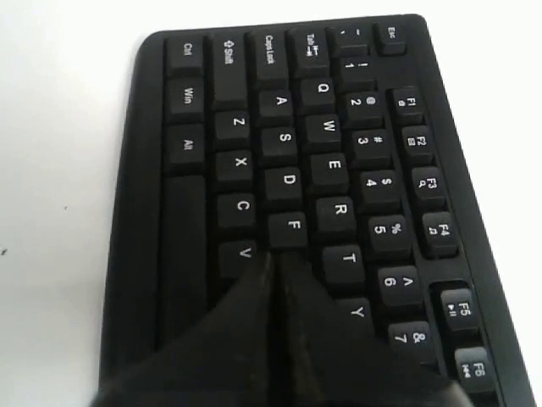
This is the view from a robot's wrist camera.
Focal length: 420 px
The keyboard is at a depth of 17 cm.
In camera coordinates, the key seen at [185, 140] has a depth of 17 cm.
